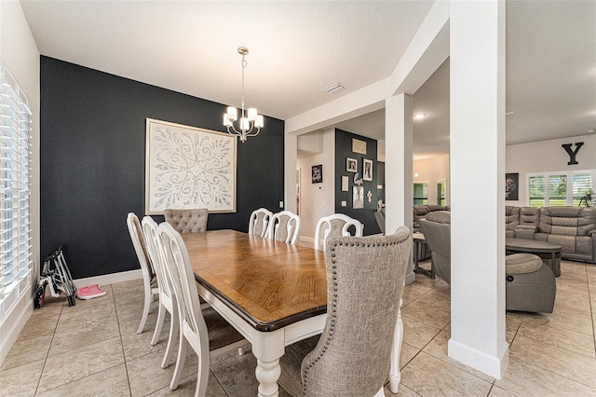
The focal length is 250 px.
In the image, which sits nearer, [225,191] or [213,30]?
[213,30]

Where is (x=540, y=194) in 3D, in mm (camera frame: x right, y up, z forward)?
(6539, 113, 6652)

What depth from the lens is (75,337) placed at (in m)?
2.00

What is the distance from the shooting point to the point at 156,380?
1532mm

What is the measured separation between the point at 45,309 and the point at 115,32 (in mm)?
2898

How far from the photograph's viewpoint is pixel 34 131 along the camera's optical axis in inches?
106

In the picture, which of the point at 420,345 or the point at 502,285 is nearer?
the point at 502,285

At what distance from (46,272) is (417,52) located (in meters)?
4.56

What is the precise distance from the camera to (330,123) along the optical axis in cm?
459

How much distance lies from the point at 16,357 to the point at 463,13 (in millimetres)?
3939

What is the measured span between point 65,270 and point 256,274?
2.86 m

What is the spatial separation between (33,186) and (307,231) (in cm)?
524

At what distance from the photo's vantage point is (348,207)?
634cm

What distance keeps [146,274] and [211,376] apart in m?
1.04

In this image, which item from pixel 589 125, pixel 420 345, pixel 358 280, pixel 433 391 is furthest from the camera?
pixel 589 125

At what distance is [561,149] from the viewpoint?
635cm

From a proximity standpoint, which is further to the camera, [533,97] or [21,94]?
[533,97]

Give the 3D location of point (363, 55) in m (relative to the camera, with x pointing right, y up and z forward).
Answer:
(0.77, 1.67, 2.88)

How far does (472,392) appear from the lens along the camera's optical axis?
1.43m

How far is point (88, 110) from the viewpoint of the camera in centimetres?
320

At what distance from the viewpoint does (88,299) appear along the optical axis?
109 inches

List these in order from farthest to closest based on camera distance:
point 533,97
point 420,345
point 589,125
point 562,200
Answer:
point 562,200, point 589,125, point 533,97, point 420,345

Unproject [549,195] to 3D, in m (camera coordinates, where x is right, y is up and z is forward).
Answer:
(6.64, 0.09, 6.50)
